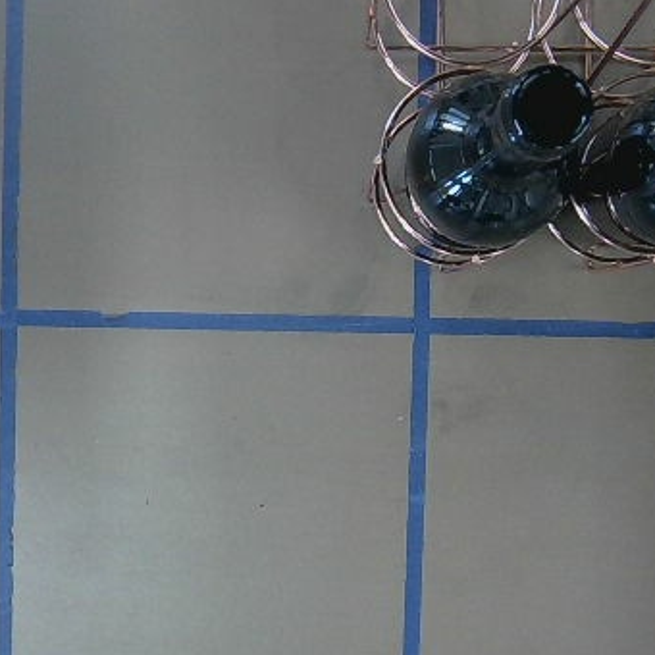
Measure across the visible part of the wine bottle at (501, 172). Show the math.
Physical span ≈ 6.9 cm
Opposite edges: (495, 74), (506, 245)
Span in pixels = √((506 - 495)² + (245 - 74)²) = 171 px
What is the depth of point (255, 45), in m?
0.52
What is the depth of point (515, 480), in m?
0.53
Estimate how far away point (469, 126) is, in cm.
35.2
